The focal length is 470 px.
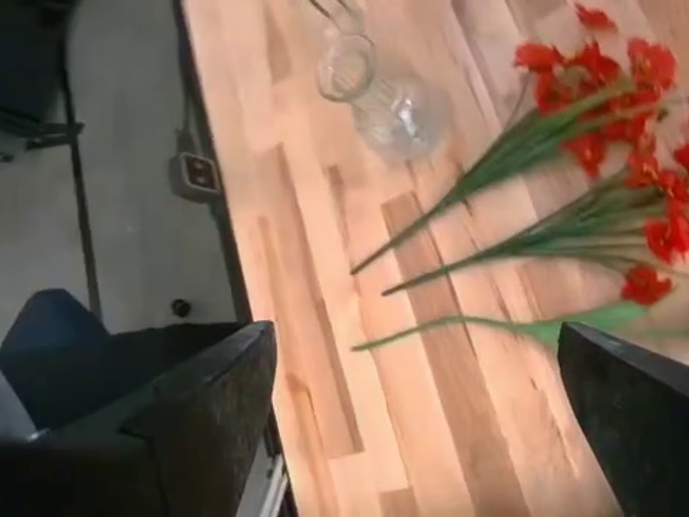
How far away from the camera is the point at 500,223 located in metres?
0.397

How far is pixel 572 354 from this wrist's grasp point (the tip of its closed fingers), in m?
0.032

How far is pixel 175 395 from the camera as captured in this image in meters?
0.071

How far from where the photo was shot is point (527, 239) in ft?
1.247

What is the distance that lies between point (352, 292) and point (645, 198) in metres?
0.266

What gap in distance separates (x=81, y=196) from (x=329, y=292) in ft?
6.957

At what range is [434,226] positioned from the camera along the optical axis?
428mm

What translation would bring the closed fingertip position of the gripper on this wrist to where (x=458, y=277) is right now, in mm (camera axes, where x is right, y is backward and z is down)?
(84, -304, -1)

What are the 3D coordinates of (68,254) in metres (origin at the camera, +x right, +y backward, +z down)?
(-1.261, -2.232, -0.016)

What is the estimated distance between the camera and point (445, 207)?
423mm

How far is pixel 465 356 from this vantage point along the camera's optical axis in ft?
1.320

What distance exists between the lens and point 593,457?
34.4cm

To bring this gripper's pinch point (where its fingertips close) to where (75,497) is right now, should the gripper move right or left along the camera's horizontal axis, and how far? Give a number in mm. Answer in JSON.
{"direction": "left", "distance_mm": 45}

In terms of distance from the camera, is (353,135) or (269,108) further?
(269,108)

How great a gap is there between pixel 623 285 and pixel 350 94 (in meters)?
0.313

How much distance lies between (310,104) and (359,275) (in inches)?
7.81

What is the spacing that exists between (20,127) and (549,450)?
2.642m

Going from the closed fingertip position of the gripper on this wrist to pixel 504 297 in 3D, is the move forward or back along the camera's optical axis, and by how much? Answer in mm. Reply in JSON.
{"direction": "forward", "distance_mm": 282}

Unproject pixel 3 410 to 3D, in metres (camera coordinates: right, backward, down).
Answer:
(-0.513, -0.740, 0.229)

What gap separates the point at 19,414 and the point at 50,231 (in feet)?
6.025

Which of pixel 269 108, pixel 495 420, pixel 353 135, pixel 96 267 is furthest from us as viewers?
pixel 96 267

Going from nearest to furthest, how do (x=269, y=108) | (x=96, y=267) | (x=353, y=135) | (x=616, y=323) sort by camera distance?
(x=616, y=323) < (x=353, y=135) < (x=269, y=108) < (x=96, y=267)

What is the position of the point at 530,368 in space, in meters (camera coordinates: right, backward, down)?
(0.154, -0.374, 0.091)

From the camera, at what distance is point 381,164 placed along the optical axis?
462mm

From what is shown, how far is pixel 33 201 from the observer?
242.6cm

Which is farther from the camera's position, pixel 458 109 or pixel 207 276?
pixel 207 276

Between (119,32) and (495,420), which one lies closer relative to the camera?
(495,420)
